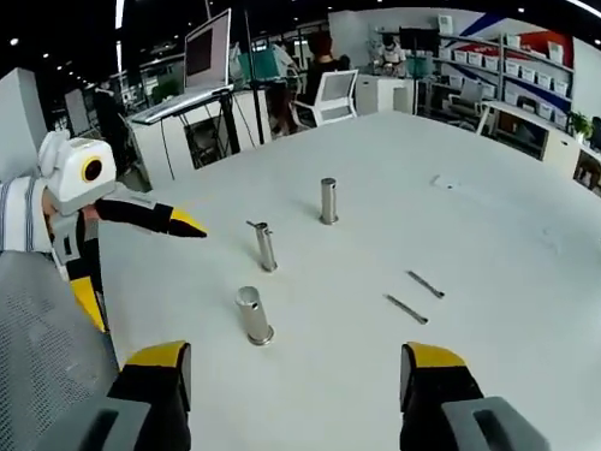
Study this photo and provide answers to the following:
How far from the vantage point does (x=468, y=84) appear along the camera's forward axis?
338.1 centimetres

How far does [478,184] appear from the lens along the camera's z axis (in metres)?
0.443

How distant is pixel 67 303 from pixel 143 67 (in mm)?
5219

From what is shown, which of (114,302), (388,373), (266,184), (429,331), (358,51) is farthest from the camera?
(358,51)

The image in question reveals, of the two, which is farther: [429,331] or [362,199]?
[362,199]

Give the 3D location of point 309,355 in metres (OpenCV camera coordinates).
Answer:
(0.010, 0.115, 0.206)

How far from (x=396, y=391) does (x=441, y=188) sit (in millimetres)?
385

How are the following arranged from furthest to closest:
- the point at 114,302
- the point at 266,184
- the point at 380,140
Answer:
the point at 380,140
the point at 266,184
the point at 114,302

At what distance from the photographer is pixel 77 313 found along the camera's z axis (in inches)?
8.47

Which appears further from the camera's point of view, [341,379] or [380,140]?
[380,140]

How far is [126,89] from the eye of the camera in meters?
3.438

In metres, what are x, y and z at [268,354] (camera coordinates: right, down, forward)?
(-0.027, 0.117, 0.209)

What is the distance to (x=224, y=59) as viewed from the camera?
57.1 cm

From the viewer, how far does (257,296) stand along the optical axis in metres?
0.187

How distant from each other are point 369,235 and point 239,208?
213mm

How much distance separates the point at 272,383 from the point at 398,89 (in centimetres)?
389.4

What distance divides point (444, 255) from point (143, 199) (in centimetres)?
37.4

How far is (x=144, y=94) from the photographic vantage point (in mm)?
3570

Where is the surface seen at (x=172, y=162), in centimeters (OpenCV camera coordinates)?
(-99.3, -50.1, 178.0)

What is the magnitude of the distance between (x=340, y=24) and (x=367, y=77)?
3.043 m

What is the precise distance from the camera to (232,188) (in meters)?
0.482

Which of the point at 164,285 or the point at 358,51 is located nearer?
the point at 164,285

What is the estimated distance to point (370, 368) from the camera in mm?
191
